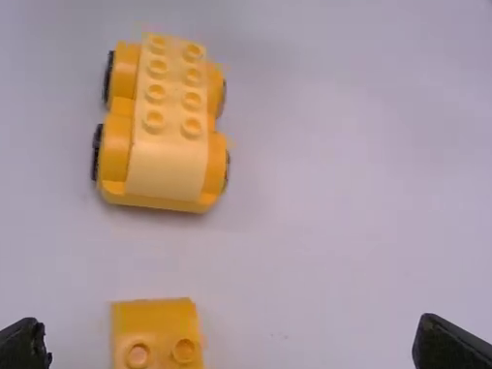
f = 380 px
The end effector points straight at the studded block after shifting 2.5cm to the left and 3.7cm down.
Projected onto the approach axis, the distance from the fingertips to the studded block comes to 2.4cm.
